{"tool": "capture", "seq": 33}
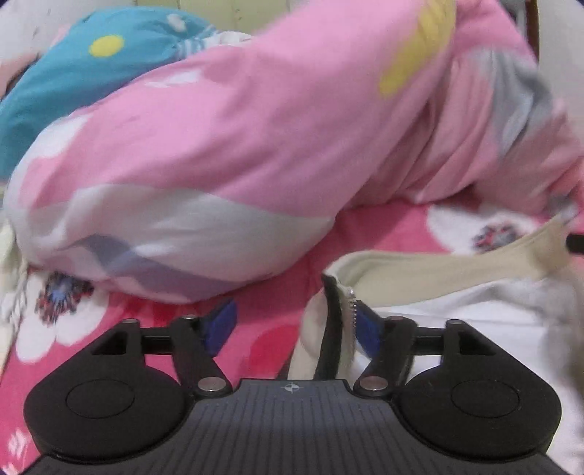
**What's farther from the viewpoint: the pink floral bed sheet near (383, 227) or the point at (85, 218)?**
Between the pink floral bed sheet near (383, 227) and the point at (85, 218), the greater distance from the camera belongs to the pink floral bed sheet near (383, 227).

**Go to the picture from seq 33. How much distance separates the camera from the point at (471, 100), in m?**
The distance from the camera to the point at (471, 100) is 0.248 metres.

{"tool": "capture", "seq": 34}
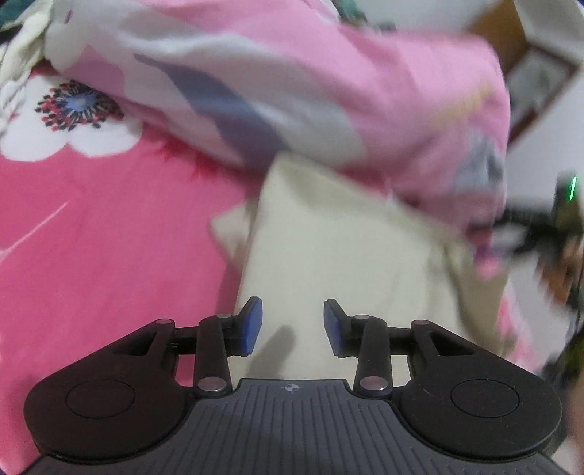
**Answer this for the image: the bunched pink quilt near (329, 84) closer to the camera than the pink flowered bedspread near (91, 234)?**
No

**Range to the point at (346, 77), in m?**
The estimated depth of the point at (346, 77) from the camera is 0.226 metres.

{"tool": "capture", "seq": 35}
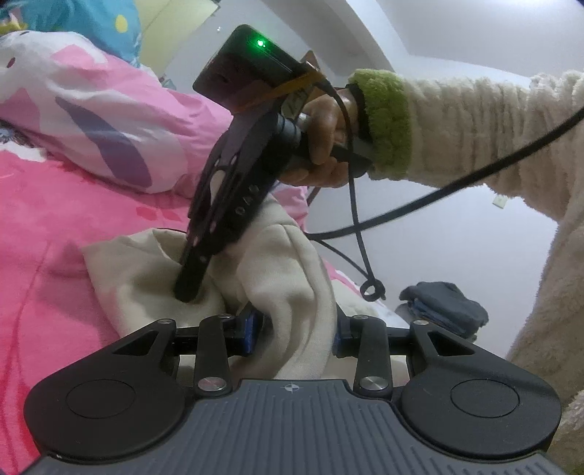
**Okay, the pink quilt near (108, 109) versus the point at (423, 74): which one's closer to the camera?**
Looking at the pink quilt near (108, 109) and the point at (423, 74), the camera sits closer to the pink quilt near (108, 109).

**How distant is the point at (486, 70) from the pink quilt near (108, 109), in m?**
Going straight from the pink quilt near (108, 109) to the point at (486, 70) covers 2.679 metres.

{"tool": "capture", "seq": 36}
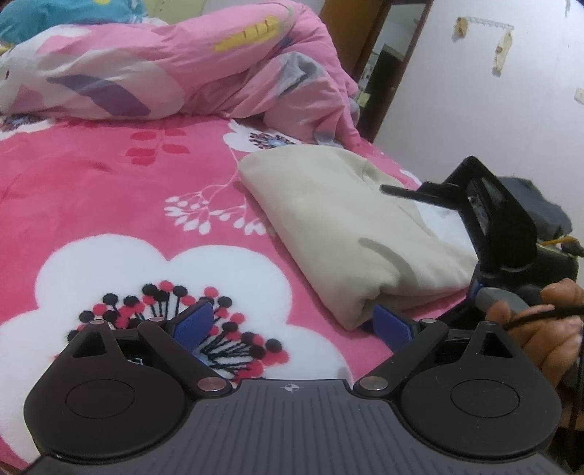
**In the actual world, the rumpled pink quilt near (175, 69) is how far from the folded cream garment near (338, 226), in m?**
The segment joining the rumpled pink quilt near (175, 69) and the folded cream garment near (338, 226) has a length of 0.405 metres.

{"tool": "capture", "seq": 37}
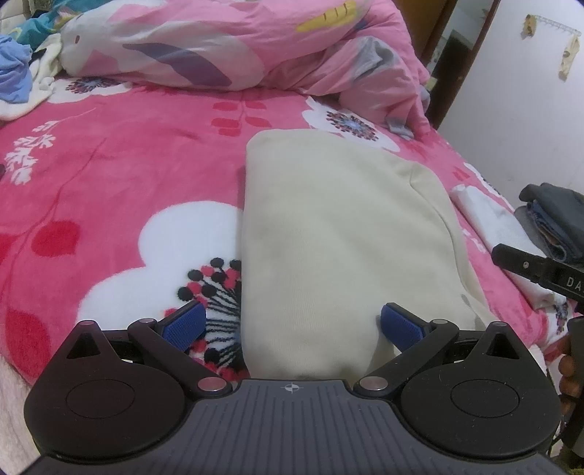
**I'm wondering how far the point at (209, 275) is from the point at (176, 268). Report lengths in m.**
Taking depth into account, the point at (176, 268) and the point at (209, 275) are 0.023 metres apart.

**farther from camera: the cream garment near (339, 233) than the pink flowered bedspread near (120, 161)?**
No

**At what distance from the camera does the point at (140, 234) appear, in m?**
From the lens, the point at (140, 234) is about 0.179 metres away.

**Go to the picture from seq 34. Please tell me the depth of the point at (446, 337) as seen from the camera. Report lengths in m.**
The distance from the camera to the point at (446, 337) is 0.080 metres.

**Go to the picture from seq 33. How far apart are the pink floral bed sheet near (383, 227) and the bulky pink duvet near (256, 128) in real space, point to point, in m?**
The straight-line distance between the pink floral bed sheet near (383, 227) and the bulky pink duvet near (256, 128) is 0.219 metres.

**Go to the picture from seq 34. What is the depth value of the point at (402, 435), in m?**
The point at (402, 435) is at a depth of 0.041 metres.

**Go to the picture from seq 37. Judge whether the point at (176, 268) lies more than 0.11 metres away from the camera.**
Yes

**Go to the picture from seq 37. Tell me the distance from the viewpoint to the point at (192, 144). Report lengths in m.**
The point at (192, 144) has a depth from the camera of 0.295 metres.

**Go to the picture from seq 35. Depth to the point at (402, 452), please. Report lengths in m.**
The distance from the camera to the point at (402, 452) comes out to 0.038 metres.

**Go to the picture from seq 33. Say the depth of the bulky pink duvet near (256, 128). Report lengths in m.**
The camera depth at the bulky pink duvet near (256, 128) is 0.146 metres.

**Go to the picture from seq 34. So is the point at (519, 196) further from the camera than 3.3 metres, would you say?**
No

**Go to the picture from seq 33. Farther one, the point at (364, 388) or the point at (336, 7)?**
Seen from the camera, of the point at (364, 388) and the point at (336, 7) the further one is the point at (336, 7).

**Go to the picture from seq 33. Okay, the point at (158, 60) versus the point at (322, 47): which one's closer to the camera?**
Between the point at (158, 60) and the point at (322, 47), the one more in the foreground is the point at (322, 47).

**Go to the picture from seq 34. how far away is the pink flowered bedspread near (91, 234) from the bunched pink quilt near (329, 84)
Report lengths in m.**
A straight line from the bunched pink quilt near (329, 84) to the pink flowered bedspread near (91, 234) would be 0.244 metres long.

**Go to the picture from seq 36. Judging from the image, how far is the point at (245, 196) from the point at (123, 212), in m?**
Measured point to point, the point at (245, 196) and the point at (123, 212) are 0.142 metres apart.

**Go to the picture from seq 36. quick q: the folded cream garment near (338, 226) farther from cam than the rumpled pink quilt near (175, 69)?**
No

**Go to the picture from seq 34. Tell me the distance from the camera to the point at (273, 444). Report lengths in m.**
The z-distance from the camera to the point at (273, 444) is 0.041 metres.

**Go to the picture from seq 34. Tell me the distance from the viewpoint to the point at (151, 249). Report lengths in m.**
From the look of it, the point at (151, 249) is 0.191 metres from the camera.

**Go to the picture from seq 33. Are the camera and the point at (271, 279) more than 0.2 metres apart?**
Yes

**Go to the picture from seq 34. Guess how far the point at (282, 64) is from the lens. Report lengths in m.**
Along the camera's viewing axis, the point at (282, 64) is 0.216 metres out.

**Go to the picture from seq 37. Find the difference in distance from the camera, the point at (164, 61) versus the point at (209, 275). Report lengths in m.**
The additional distance from the camera to the point at (164, 61), beyond the point at (209, 275), is 0.201 metres.

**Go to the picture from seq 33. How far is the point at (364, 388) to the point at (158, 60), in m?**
The point at (364, 388) and the point at (158, 60) are 0.506 metres apart.

